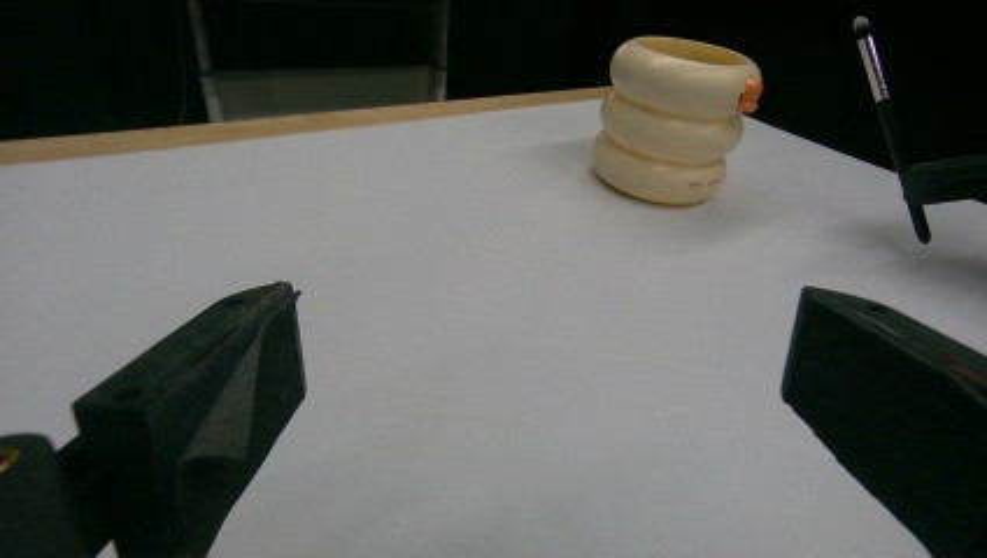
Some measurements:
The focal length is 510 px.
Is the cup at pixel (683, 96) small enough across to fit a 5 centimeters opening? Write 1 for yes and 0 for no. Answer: 0
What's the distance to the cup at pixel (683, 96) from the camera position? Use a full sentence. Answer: The camera sees the cup at pixel (683, 96) at a depth of 322 millimeters.
